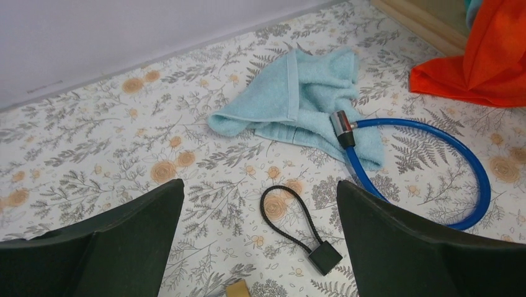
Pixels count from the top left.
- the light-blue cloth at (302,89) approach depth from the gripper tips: 30 centimeters
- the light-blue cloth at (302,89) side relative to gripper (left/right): right
